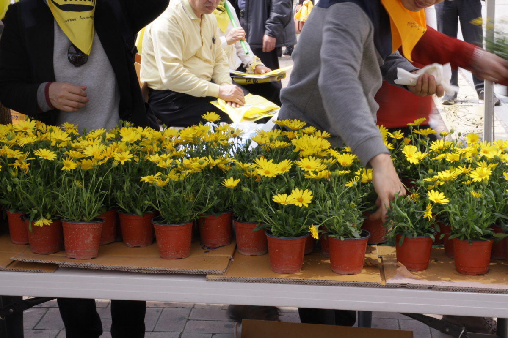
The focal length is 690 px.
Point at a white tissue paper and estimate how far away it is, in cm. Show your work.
Position in the image: (430, 70)
Opposite edges: (396, 74), (451, 78)
Size in the image = √((451 - 396)² + (78 - 74)²) = 55 px
Physical size ≈ 16.1 cm
Depth = focal length × physical size / size in the image = 690 × 16.1 / 55 = 202.0 cm
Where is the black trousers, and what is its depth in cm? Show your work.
Position in the image: (182, 108)
Opposite edges: (148, 102), (228, 116)
Size in the image = √((228 - 148)² + (116 - 102)²) = 81 px
Physical size ≈ 38.7 cm
Depth = focal length × physical size / size in the image = 690 × 38.7 / 81 = 329.7 cm
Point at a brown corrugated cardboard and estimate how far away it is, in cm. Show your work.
Position in the image: (145, 259)
Opposite edges: (12, 257), (230, 259)
Size in the image = √((230 - 12)² + (259 - 257)²) = 218 px
Physical size ≈ 53.8 cm
Depth = focal length × physical size / size in the image = 690 × 53.8 / 218 = 170.3 cm
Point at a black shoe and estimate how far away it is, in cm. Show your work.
Position in the image: (253, 312)
Opposite edges: (227, 312), (278, 314)
Size in the image = √((278 - 227)² + (314 - 312)²) = 51 px
Physical size ≈ 19.9 cm
Depth = focal length × physical size / size in the image = 690 × 19.9 / 51 = 269.2 cm
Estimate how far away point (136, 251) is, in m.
1.77
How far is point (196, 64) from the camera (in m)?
3.30
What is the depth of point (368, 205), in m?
1.79
